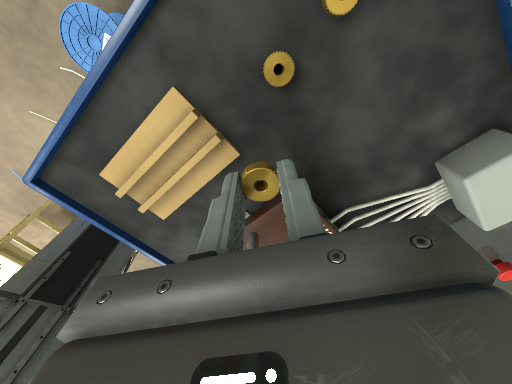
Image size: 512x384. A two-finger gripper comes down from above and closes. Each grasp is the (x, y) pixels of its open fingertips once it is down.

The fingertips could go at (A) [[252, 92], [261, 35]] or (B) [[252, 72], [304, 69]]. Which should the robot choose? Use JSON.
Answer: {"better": "B", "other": "slips"}

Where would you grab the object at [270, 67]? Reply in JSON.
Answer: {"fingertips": [[264, 94], [293, 40]]}

